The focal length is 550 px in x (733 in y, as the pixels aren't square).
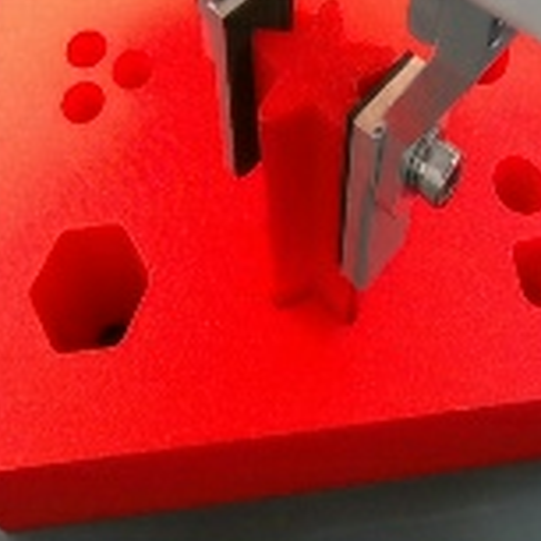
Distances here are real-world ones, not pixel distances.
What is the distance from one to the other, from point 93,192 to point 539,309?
0.140 metres

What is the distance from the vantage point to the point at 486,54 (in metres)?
0.095

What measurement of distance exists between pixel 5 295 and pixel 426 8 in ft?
0.426

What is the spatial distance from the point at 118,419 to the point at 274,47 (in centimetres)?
8.3

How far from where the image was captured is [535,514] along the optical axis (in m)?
0.185

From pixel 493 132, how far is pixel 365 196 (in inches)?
3.54

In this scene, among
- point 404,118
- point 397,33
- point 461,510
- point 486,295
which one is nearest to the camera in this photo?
point 404,118

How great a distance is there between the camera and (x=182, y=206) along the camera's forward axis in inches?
6.95

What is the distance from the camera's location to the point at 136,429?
0.148 meters

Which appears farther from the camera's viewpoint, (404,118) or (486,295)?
(486,295)

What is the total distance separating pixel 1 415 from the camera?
0.489 ft

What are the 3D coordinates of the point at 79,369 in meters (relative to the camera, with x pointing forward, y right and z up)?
(0.154, -0.053, -0.021)

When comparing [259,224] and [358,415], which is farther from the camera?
[259,224]

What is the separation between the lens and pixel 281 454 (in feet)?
0.516

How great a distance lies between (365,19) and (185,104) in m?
0.073

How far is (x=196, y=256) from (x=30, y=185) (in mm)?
58

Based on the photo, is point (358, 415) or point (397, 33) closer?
point (358, 415)

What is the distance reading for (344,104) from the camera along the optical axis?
0.121m

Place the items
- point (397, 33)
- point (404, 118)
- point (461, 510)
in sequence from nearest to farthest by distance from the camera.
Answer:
point (404, 118) < point (461, 510) < point (397, 33)

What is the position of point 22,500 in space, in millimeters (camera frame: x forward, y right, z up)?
(161, -73, -51)

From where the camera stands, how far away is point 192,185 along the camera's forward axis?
0.180 m

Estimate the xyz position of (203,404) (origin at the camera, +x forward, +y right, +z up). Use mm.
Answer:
(150, -18, -28)

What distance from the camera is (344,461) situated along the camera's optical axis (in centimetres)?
16.8
